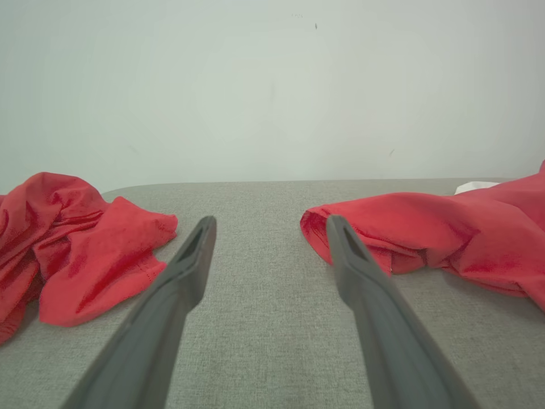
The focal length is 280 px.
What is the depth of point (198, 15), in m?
0.52
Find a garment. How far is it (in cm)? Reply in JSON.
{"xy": [54, 245], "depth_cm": 25.5}
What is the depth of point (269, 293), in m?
0.26
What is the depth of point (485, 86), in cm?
56.3
